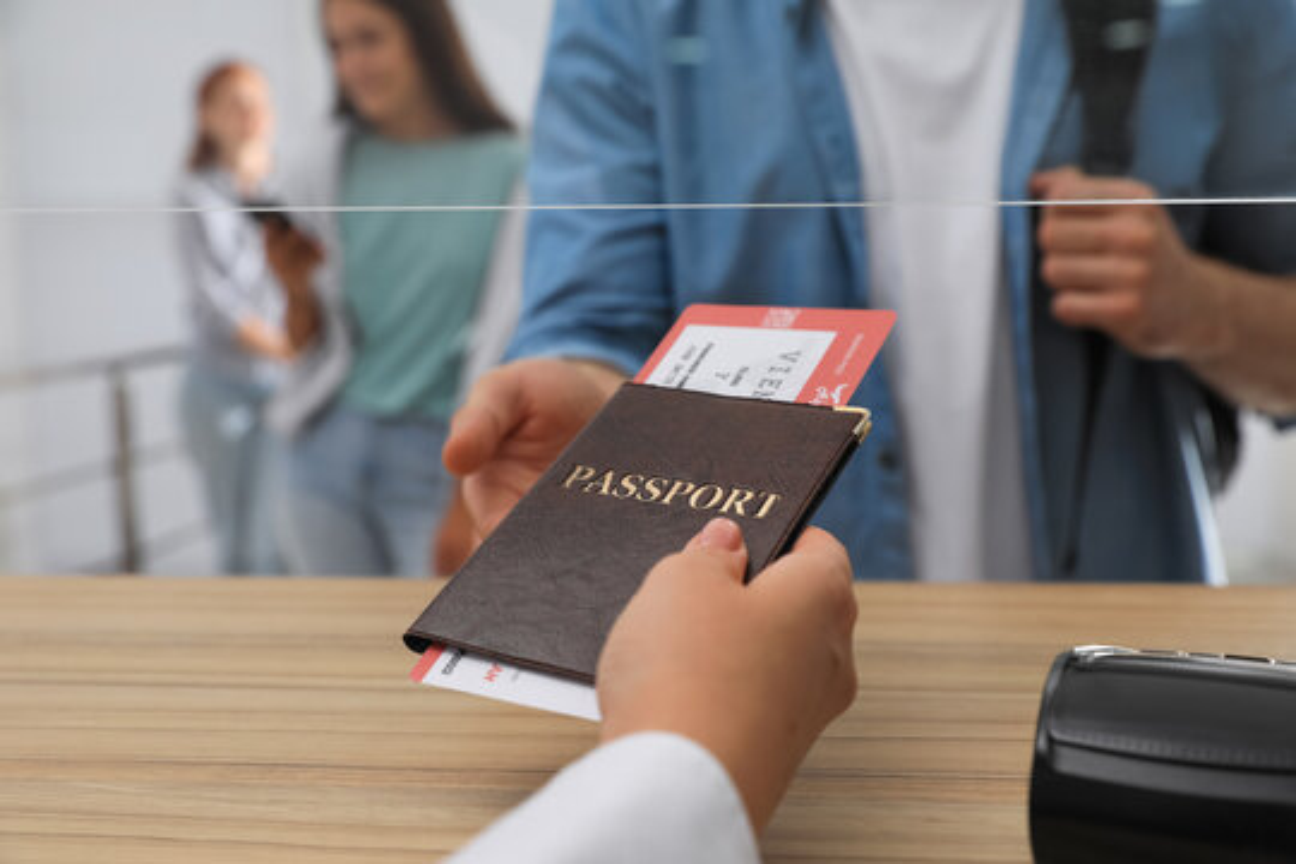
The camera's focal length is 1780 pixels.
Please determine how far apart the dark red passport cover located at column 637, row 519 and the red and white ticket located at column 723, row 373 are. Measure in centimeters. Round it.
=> Looks like 8 cm.
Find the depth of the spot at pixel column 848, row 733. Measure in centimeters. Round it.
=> Somewhere near 58 cm.
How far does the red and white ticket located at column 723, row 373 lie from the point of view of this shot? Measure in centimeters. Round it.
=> Approximately 61 cm.
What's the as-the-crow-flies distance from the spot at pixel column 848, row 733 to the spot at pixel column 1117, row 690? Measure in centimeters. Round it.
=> Roughly 11 cm.
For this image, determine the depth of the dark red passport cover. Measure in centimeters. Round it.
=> Close to 55 cm.
